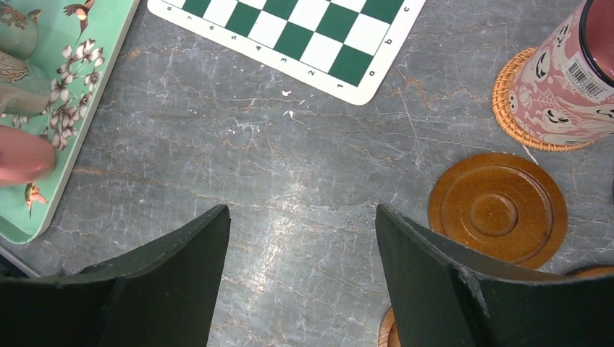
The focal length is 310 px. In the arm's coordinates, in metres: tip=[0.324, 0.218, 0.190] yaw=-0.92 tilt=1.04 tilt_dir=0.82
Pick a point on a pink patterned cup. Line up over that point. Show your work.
Pink patterned cup: pixel (571, 80)
Going straight down, the gripper lands at: (351, 213)
Offset right in the image ≈ 0.147 m
Offset up in the image ≈ 0.077 m
Image right, in the arm's axes = (cos(yaw), sin(yaw)) = (cos(-0.92), sin(-0.92)) = (0.606, -0.796)
Image up, in the arm's axes = (-sin(yaw), cos(yaw)) = (0.796, 0.606)
Move = offset right × image right + offset up × image up = 0.147 × (0.606, -0.796) + 0.077 × (0.796, 0.606) = (0.150, -0.070) m
Target = tip + move = (0.324, 0.218) + (0.150, -0.070) = (0.474, 0.148) m
Distance to move = √(0.150² + (-0.070)²) = 0.166 m
Lined up already (within 0.02 m)? 0.166 ≥ 0.02, so no
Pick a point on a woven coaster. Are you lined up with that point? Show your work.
Woven coaster: pixel (507, 109)
Going straight down, the gripper lands at: (351, 213)
Offset right in the image ≈ 0.146 m
Offset up in the image ≈ 0.094 m
Image right, in the arm's axes = (cos(yaw), sin(yaw)) = (cos(-0.92), sin(-0.92)) = (0.606, -0.796)
Image up, in the arm's axes = (-sin(yaw), cos(yaw)) = (0.796, 0.606)
Move = offset right × image right + offset up × image up = 0.146 × (0.606, -0.796) + 0.094 × (0.796, 0.606) = (0.163, -0.059) m
Target = tip + move = (0.324, 0.218) + (0.163, -0.059) = (0.487, 0.159) m
Distance to move = √(0.163² + (-0.059)²) = 0.173 m
Lined up (within 0.02 m)? 0.173 ≥ 0.02, so no
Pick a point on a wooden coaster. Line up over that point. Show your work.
Wooden coaster: pixel (498, 208)
Going straight down, the gripper lands at: (351, 213)
Offset right in the image ≈ 0.132 m
Offset up in the image ≈ 0.004 m
Image right, in the arm's axes = (cos(yaw), sin(yaw)) = (cos(-0.92), sin(-0.92)) = (0.606, -0.796)
Image up, in the arm's axes = (-sin(yaw), cos(yaw)) = (0.796, 0.606)
Move = offset right × image right + offset up × image up = 0.132 × (0.606, -0.796) + 0.004 × (0.796, 0.606) = (0.083, -0.103) m
Target = tip + move = (0.324, 0.218) + (0.083, -0.103) = (0.407, 0.115) m
Distance to move = √(0.083² + (-0.103)²) = 0.132 m
Lined up already (within 0.02 m)? 0.132 ≥ 0.02, so no
